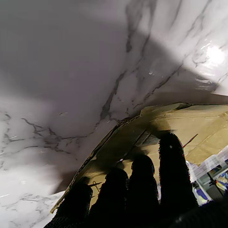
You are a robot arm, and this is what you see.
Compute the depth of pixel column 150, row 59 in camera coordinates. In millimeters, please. It's roughly 81 millimeters from the lens.
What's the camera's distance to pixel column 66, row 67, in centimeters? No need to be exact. Its depth is about 7 centimeters.
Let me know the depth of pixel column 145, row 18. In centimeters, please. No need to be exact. Around 6 centimeters.
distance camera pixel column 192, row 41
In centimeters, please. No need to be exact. Estimated at 8 centimeters.
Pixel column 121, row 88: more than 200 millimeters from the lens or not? No.
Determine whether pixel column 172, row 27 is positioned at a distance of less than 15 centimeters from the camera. Yes.
